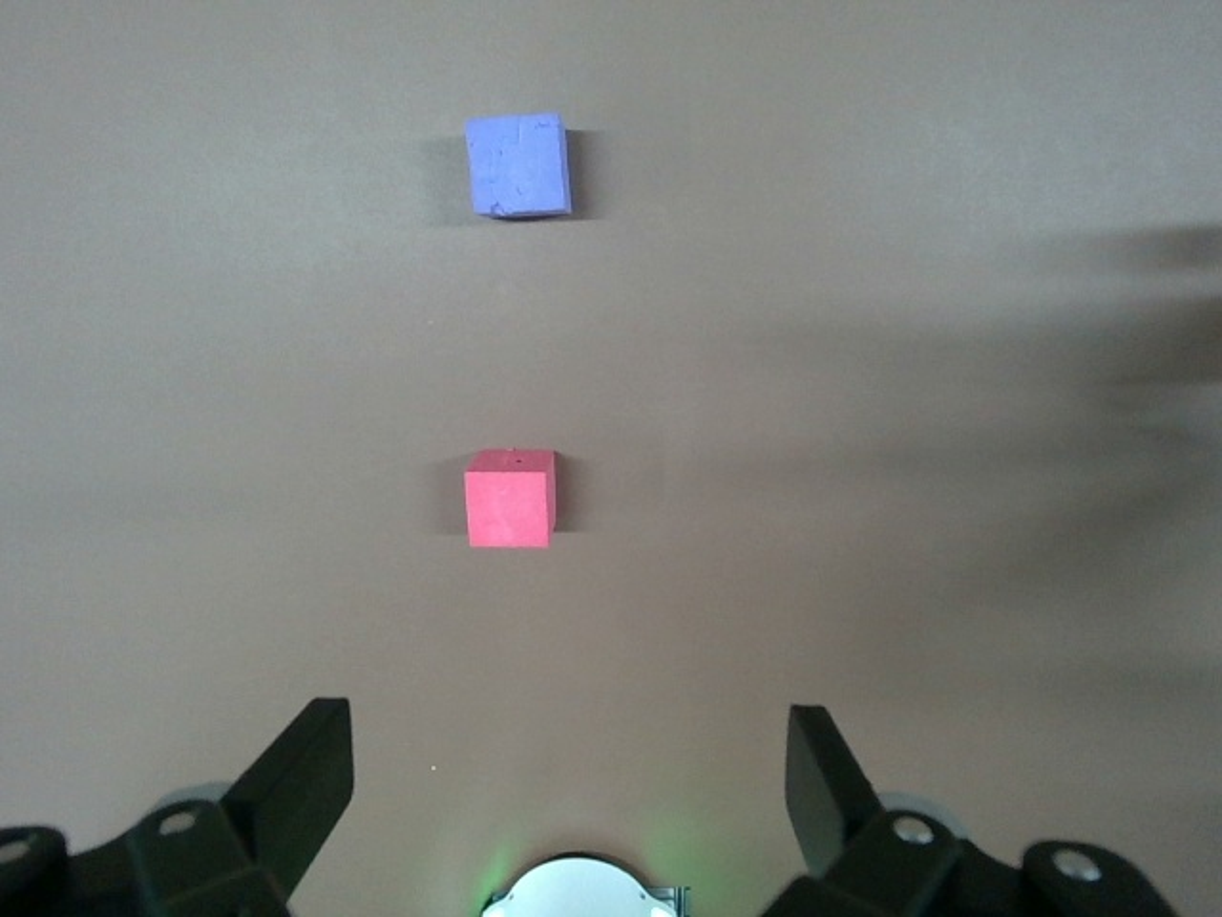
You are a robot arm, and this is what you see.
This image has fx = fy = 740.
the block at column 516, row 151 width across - 0.062 meters
